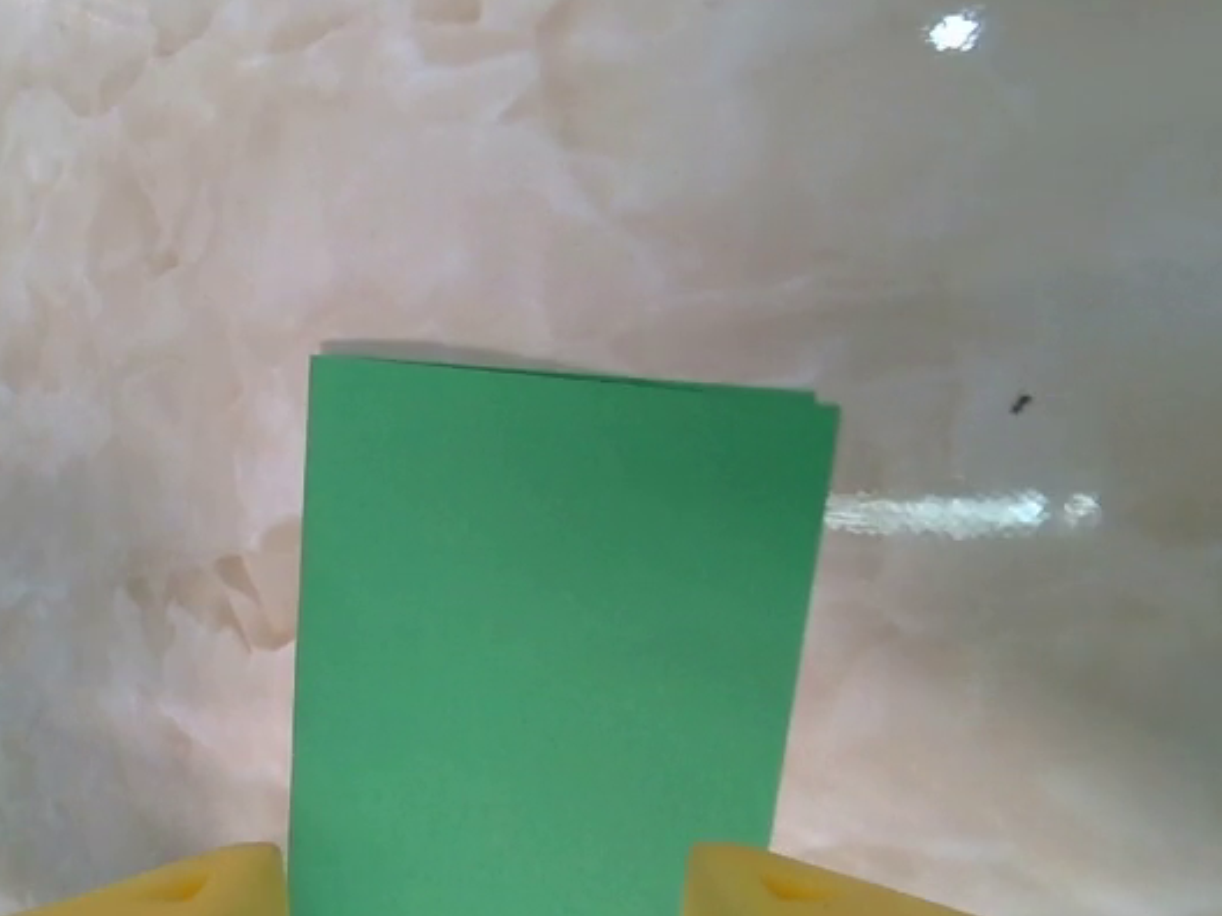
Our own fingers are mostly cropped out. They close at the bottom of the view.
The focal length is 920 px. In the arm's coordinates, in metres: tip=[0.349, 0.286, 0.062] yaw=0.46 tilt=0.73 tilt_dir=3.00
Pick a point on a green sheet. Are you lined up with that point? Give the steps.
Green sheet: pixel (555, 571)
Where the gripper would land if lowered vertically: (695, 759)
Offset right in the image ≈ -0.023 m
Offset up in the image ≈ 0.027 m
Image right, in the arm's axes = (cos(yaw), sin(yaw)) = (cos(0.46), sin(0.46)) = (0.896, 0.444)
Image up, in the arm's axes = (-sin(yaw), cos(yaw)) = (-0.444, 0.896)
Move = offset right * image right + offset up * image up = -0.023 * (0.896, 0.444) + 0.027 * (-0.444, 0.896) = (-0.033, 0.014) m
Goal = tip + move = (0.349, 0.286) + (-0.033, 0.014) = (0.316, 0.300) m
Distance to move = sqrt((-0.033)^2 + 0.014^2) = 0.036 m
Lined up (within 0.02 m)? 0.036 >= 0.02, so no
